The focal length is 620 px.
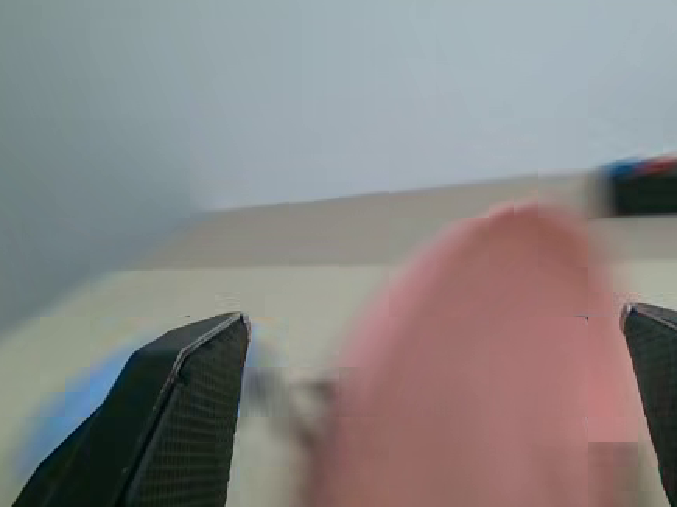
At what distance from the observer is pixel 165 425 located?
67 mm

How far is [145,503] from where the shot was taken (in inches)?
2.42

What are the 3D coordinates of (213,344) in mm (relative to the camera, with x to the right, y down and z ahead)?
(-17, 13, 86)

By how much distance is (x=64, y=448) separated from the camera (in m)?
0.065

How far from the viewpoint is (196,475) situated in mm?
75

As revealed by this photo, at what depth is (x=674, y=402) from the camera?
0.264 feet

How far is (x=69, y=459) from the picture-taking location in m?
0.063

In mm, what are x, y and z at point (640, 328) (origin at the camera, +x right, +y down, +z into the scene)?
(44, 11, 86)

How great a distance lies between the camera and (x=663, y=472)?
0.272 ft

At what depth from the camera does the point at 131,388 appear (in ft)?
0.234

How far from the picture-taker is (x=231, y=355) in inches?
3.75

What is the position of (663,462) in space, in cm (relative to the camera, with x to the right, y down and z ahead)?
(4.6, 2.9, 8.2)
